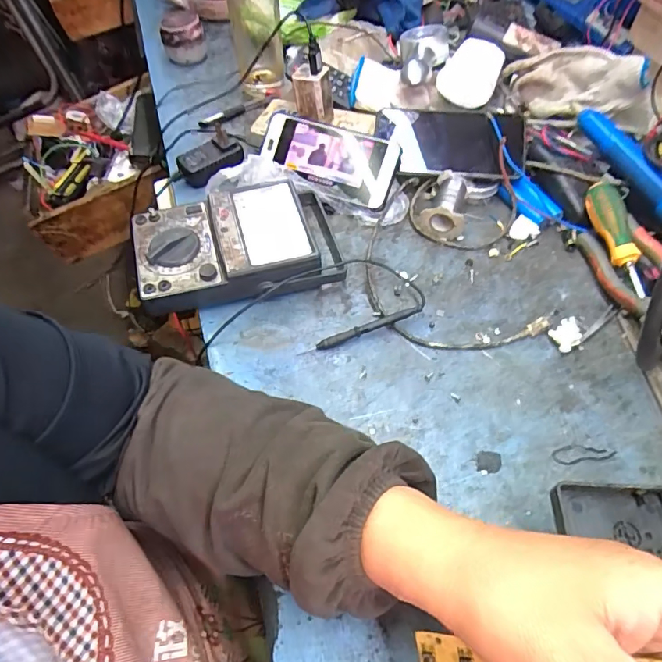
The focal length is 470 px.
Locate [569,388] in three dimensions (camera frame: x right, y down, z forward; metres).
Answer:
(0.205, 0.049, 0.406)

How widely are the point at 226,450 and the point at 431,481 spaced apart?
12.6cm

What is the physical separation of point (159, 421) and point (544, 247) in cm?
41.4

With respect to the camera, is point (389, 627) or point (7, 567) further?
point (389, 627)

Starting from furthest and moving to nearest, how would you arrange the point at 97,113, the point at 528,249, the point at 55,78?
the point at 55,78
the point at 97,113
the point at 528,249

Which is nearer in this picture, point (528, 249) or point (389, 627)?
point (389, 627)

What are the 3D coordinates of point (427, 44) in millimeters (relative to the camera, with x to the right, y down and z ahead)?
(120, -355, 587)

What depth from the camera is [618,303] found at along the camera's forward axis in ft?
1.438

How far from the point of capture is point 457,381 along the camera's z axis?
1.348 ft

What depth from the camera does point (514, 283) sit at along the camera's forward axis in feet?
1.545

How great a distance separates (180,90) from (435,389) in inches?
21.63

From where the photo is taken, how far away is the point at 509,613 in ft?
0.646

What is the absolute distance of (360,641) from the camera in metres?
0.306

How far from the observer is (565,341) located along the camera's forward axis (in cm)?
42.3

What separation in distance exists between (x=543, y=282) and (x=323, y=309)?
22.1 centimetres

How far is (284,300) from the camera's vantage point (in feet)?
1.495

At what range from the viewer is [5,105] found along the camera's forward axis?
163.6 cm

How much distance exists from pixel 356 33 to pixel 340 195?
28.7cm

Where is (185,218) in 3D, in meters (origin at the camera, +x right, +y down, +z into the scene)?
(-0.145, -0.112, 0.470)

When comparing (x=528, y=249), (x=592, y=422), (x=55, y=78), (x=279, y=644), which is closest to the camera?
(x=279, y=644)

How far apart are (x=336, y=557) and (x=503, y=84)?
0.610 meters

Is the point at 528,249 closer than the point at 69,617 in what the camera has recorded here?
No

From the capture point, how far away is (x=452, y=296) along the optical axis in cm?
46.2
